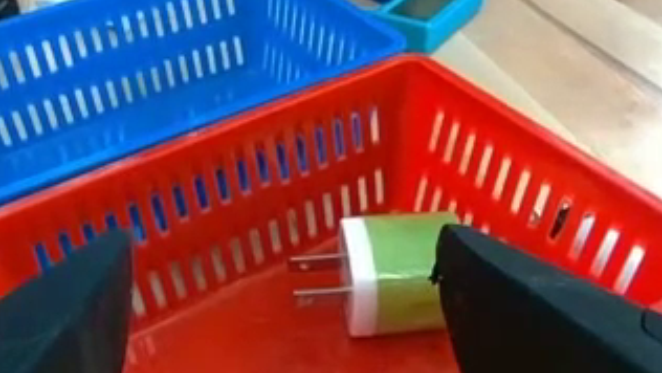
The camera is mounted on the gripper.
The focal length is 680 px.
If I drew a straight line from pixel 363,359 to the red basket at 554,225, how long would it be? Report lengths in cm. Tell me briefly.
The distance separating pixel 363,359 and the red basket at 554,225 is roughly 6.6 centimeters.
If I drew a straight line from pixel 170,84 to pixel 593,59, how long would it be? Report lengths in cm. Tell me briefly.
The distance separating pixel 170,84 and pixel 593,59 is roughly 19.9 centimeters.
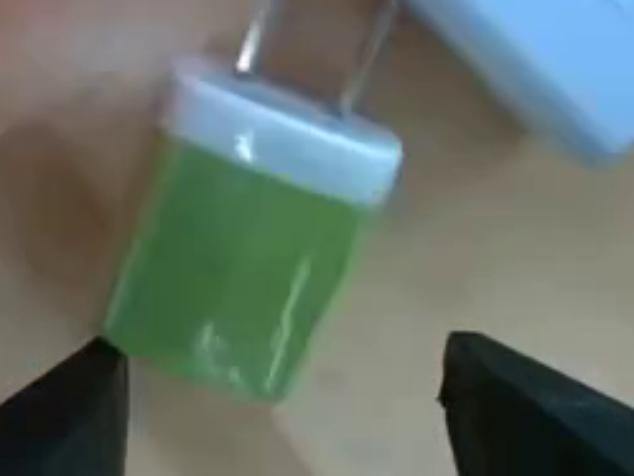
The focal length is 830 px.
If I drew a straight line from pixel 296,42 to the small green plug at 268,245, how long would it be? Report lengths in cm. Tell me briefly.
The distance separating pixel 296,42 and the small green plug at 268,245 is roughly 3.1 centimeters.
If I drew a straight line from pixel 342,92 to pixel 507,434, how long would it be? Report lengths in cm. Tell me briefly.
The distance separating pixel 342,92 and pixel 507,434 is roughly 5.5 centimeters.
